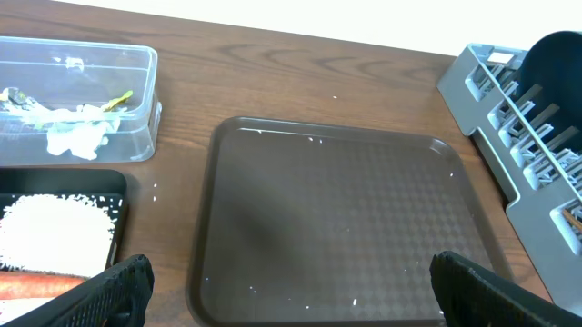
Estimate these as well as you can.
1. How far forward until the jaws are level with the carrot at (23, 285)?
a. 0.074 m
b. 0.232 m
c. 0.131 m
c.
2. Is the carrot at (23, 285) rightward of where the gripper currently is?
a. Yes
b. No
b.
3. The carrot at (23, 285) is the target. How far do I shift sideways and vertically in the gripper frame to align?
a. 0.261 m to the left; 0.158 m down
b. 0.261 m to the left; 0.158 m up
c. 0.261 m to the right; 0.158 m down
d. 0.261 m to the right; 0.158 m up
a.
